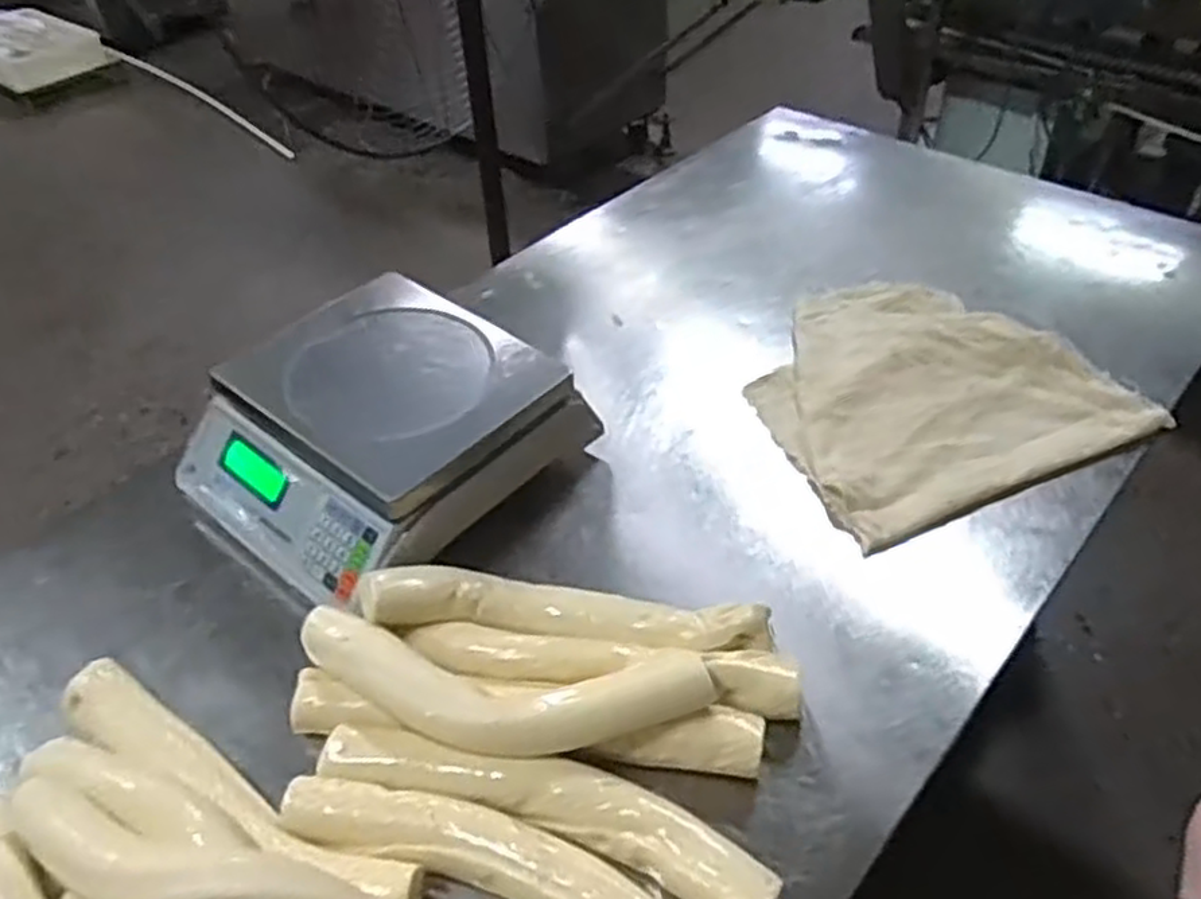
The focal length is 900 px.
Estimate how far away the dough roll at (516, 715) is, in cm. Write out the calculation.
Opposite edges: (302, 649), (714, 702)
Physical span ≈ 32.0 cm
Span in pixels = √((714 - 302)² + (702 - 649)²) = 415 px
Depth = focal length · physical span / span in pixels = 900 · 32.0 / 415 = 69.4 cm
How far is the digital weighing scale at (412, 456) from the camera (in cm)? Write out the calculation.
Opposite edges: (232, 540), (512, 333)
Physical span ≈ 34.4 cm
Span in pixels = √((512 - 232)² + (540 - 333)²) = 348 px
Depth = focal length · physical span / span in pixels = 900 · 34.4 / 348 = 89.0 cm
